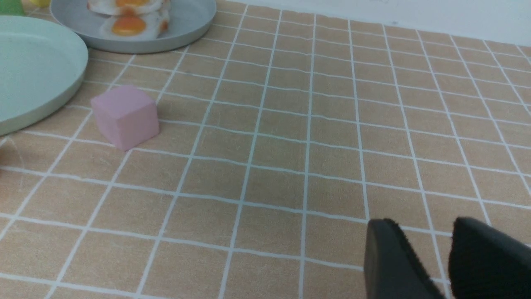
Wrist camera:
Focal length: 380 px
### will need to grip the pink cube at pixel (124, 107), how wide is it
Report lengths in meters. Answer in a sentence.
The pink cube at pixel (124, 107) is roughly 0.051 m across.

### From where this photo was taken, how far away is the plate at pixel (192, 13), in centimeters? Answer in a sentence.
Seen from the camera, the plate at pixel (192, 13) lies at a depth of 48.0 cm.

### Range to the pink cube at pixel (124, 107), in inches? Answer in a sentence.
In camera coordinates, the pink cube at pixel (124, 107) has a depth of 11.4 in.

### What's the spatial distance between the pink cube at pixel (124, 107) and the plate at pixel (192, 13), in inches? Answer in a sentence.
The real-world distance between the pink cube at pixel (124, 107) and the plate at pixel (192, 13) is approximately 9.5 in.

